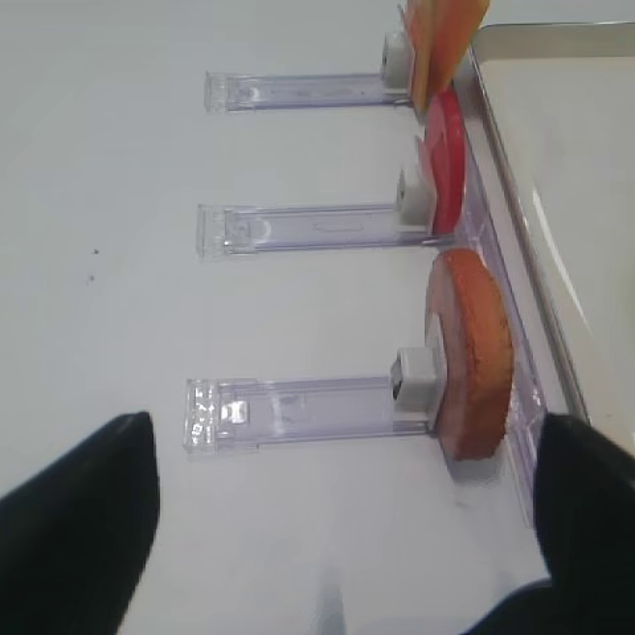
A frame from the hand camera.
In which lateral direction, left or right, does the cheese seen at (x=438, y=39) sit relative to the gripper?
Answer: right
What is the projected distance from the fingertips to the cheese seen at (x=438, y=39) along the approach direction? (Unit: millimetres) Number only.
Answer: 363
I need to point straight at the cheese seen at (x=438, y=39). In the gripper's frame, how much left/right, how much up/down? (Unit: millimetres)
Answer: right 68 / up 67
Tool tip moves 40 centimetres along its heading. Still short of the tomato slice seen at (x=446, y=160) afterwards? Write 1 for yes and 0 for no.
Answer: 0
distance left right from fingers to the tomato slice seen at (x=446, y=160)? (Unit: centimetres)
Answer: right 6
